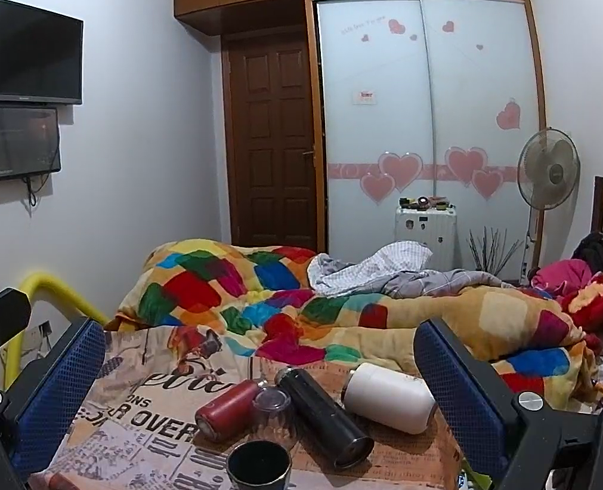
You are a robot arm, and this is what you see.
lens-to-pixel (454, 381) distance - 10.1 cm
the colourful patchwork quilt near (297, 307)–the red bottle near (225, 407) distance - 61.4 cm
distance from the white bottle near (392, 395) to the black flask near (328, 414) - 9.6 cm
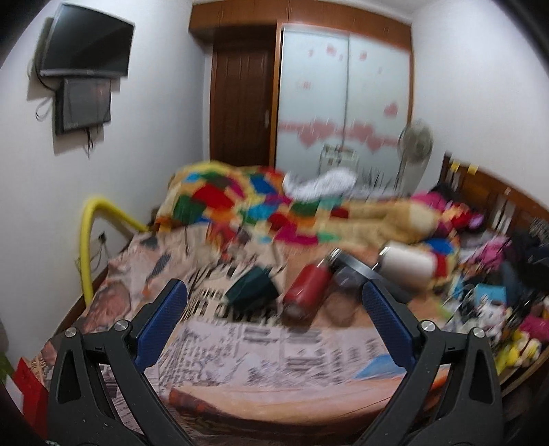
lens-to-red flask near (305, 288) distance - 35.0 cm
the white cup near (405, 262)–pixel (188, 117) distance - 256.5 cm
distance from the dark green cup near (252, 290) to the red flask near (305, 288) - 9.2 cm
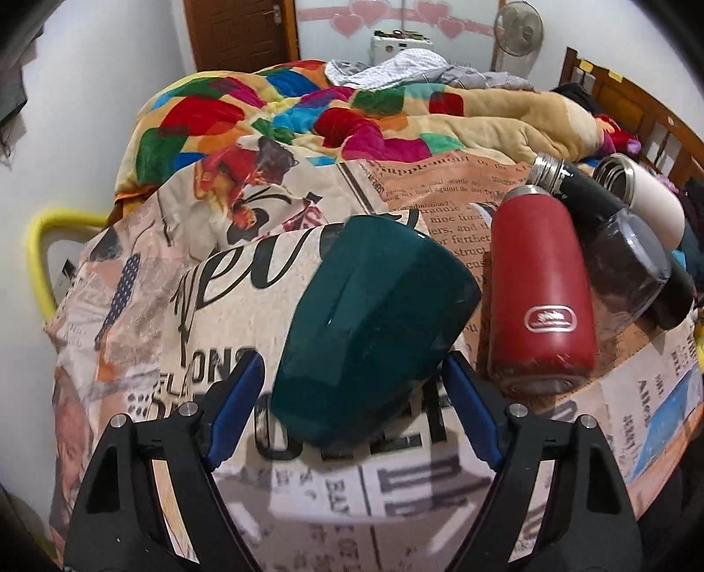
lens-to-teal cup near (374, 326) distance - 8.4 cm
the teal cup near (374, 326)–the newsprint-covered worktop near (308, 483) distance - 9.9 cm
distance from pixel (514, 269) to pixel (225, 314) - 17.6 cm
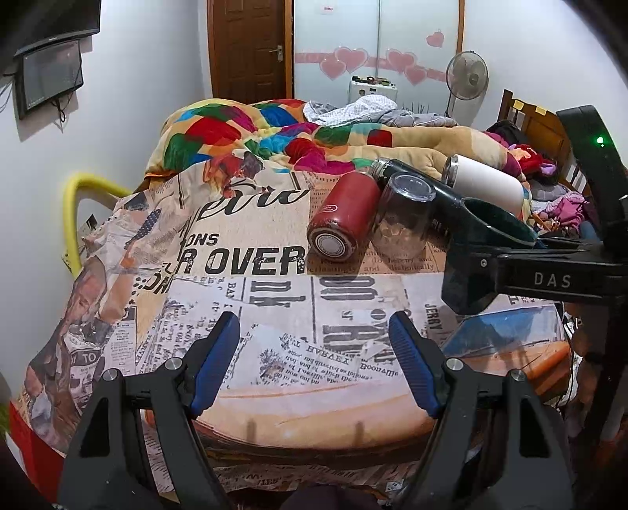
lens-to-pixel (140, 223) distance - 47.6 cm
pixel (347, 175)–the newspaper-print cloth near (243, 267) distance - 16.9 cm
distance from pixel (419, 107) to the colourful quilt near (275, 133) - 173.8 cm
